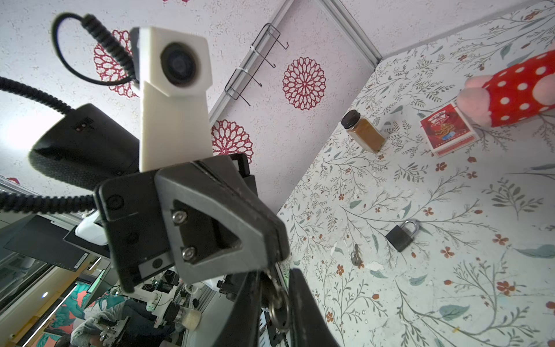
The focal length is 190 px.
If a horizontal line swept down the image from its top edge, which would it touch first, the black padlock or the jar?
Options: the jar | the black padlock

the jar

With 12 o'clock as straight ahead, which is closer to the direction of the black padlock for a viewer at the camera looking where it looks: 3 o'clock or 9 o'clock?
Options: 9 o'clock | 3 o'clock

3 o'clock

If you covered the half of the photo that does show the black padlock, which half would stay visible, right or left?
Options: left | right

left

